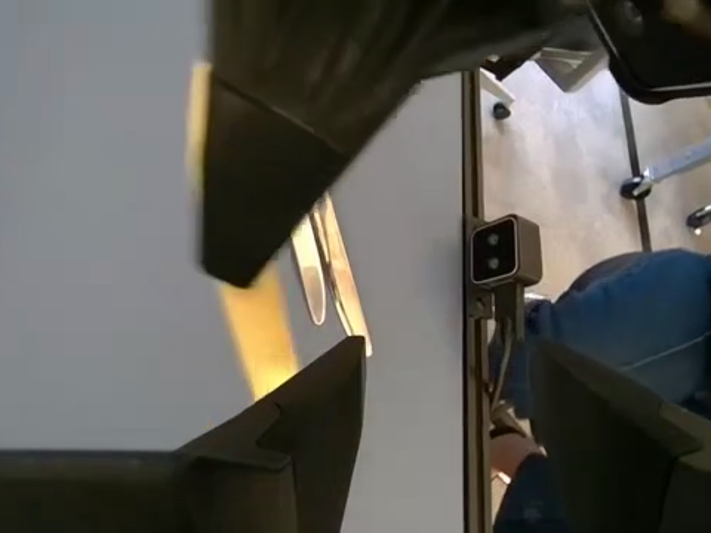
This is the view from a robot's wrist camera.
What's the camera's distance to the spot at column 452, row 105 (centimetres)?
roughly 40.1 centimetres
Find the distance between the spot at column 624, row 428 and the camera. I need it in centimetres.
roughly 6.5 centimetres
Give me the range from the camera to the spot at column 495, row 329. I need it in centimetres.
roughly 33.5 centimetres
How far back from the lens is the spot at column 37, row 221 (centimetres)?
roughly 24.0 centimetres
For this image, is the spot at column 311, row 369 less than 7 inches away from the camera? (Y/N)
Y
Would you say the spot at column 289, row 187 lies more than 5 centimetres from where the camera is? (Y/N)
Y
